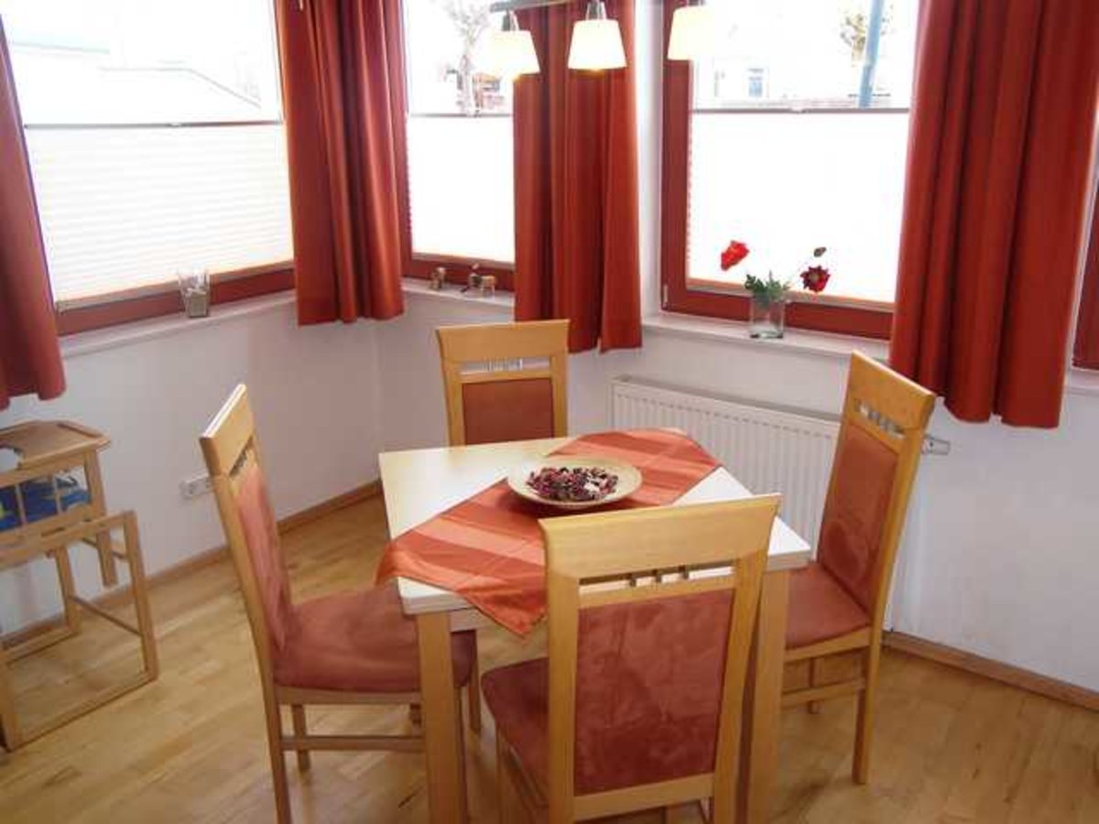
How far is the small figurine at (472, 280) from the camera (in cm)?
383.7
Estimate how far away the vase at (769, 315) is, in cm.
309.8
